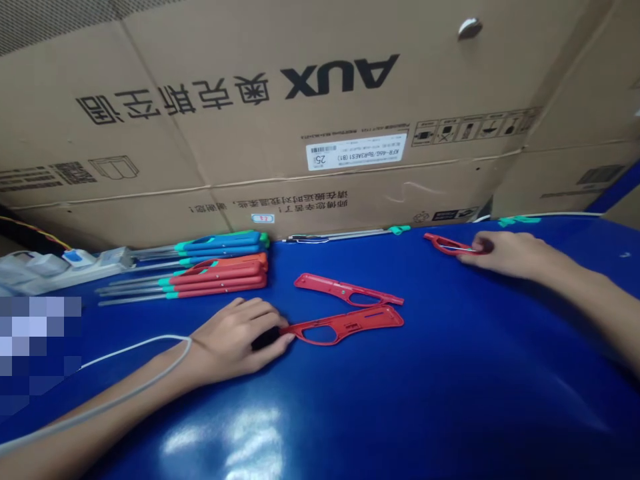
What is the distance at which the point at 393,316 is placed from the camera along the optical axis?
28.2 centimetres

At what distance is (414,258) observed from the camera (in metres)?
0.385

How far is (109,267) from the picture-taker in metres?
0.364

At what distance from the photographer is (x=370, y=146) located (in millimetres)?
324

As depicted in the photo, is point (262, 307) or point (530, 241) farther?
point (530, 241)

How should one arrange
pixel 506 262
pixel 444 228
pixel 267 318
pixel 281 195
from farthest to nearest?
pixel 444 228, pixel 281 195, pixel 506 262, pixel 267 318

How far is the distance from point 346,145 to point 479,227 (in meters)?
0.349

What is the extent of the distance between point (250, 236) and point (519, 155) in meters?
0.484

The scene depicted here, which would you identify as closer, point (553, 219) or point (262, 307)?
point (262, 307)

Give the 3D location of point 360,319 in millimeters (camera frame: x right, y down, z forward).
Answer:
(50, 134, 279)

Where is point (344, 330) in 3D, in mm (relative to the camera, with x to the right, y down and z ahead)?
(28, 146, 265)

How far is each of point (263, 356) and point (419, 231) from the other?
0.399m

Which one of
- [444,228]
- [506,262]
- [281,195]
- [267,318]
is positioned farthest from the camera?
[444,228]

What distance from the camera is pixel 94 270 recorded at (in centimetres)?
35.6

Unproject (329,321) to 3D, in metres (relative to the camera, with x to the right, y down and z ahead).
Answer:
(0.011, 0.138, 0.277)

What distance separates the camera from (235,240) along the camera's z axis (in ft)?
1.159

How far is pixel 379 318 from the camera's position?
28.0 centimetres

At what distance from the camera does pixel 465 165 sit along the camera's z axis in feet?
1.220

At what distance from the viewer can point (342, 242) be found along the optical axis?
44.2cm

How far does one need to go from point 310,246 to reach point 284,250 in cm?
5.4

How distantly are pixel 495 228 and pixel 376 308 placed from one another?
353mm

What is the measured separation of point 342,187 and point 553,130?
62.0 centimetres

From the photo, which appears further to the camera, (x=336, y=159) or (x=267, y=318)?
(x=336, y=159)
